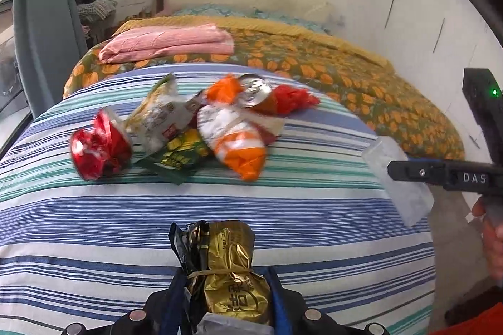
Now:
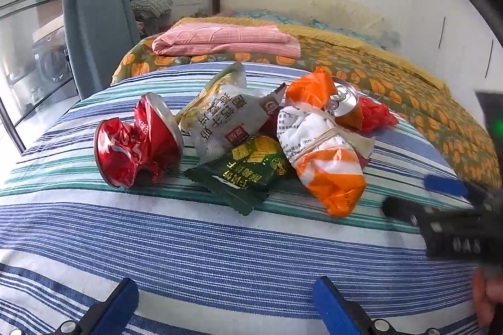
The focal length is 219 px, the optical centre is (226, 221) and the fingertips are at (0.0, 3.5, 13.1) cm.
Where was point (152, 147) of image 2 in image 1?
[112, 147]
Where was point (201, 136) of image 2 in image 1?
[145, 135]
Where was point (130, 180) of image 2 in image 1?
[98, 173]
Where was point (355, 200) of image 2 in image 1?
[260, 166]
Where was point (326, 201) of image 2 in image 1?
[239, 170]
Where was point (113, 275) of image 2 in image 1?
[93, 241]
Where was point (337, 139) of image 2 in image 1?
[241, 125]
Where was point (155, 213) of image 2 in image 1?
[117, 195]
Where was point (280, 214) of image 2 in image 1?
[206, 183]
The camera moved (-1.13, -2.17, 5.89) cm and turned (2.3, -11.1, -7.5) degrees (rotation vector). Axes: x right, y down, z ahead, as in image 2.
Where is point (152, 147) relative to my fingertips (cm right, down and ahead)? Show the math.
In image 1: (112, 147)
Lens distortion: too large to triangulate
Depth ≈ 12.5 cm
Right of the camera ≈ -4.5 cm
Down from the camera ≈ -4.6 cm
From the fingertips = (right, down, depth) - fingertips = (-4.5, -4.6, 12.5) - (0.0, 3.5, 13.1) = (-4.5, -8.1, -0.6) cm
Between the fingers? no
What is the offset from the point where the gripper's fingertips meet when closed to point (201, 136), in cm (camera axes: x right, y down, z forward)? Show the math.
In image 1: (145, 135)
Lens distortion: too large to triangulate
Depth ≈ 15.2 cm
Right of the camera ≈ -1.8 cm
Down from the camera ≈ -6.3 cm
From the fingertips = (right, down, depth) - fingertips = (-1.8, -6.3, 15.2) - (0.0, 3.5, 13.1) = (-1.8, -9.8, 2.1) cm
Between the fingers? no
